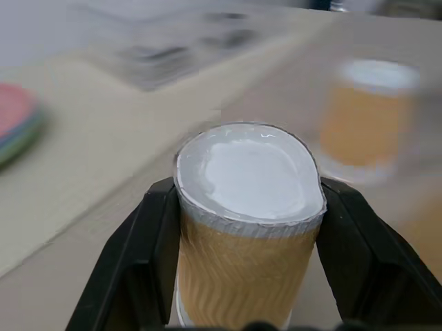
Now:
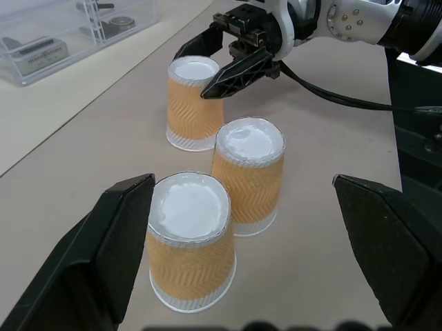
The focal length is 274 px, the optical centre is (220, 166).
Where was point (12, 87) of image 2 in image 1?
[138, 92]
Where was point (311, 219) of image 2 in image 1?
out of view
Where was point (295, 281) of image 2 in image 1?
out of view
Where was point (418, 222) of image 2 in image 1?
on the gripper
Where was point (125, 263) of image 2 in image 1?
on the gripper
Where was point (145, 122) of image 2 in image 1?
hidden
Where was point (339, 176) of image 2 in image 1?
on the gripper
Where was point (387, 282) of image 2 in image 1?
on the gripper
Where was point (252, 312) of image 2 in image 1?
out of view
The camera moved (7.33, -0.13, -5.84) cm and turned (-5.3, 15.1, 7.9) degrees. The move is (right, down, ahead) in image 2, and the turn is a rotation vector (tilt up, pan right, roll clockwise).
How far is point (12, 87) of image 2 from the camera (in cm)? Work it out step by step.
Same point in image 1: (138, 92)
Lens distortion: too large to triangulate
Depth: about 38.8 cm
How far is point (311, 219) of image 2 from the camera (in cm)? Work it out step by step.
Same point in image 1: out of view, so can't triangulate
Depth: about 25.4 cm
